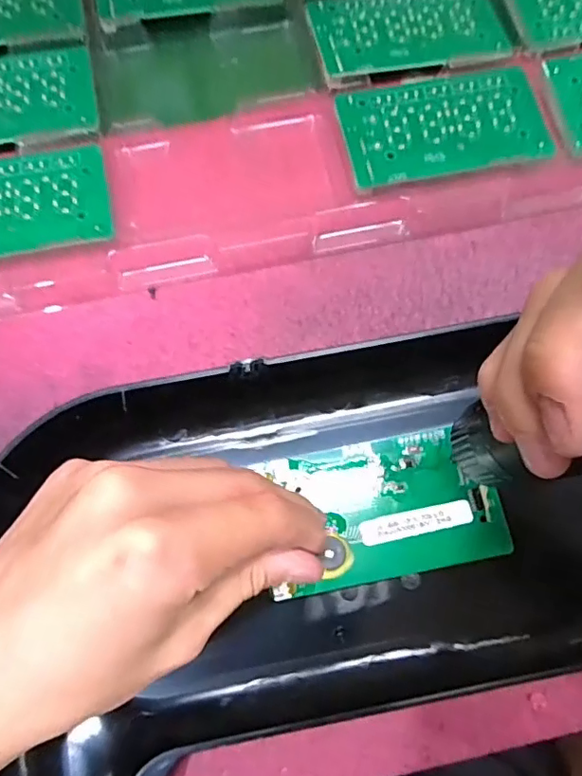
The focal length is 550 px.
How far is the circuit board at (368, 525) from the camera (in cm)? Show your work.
Edges: (273, 590), (513, 542)
Real size ≈ 10.7 cm
Size in pixels = √((513 - 273)² + (590 - 542)²) = 245 px
Distance = focal length · real size / size in pixels = 550 · 10.7 / 245 = 24.0 cm
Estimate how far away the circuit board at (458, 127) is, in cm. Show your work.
Edges: (344, 142), (540, 109)
Real size ≈ 10.6 cm
Size in pixels = √((540 - 344)² + (142 - 109)²) = 199 px
Distance = focal length · real size / size in pixels = 550 · 10.6 / 199 = 29.3 cm
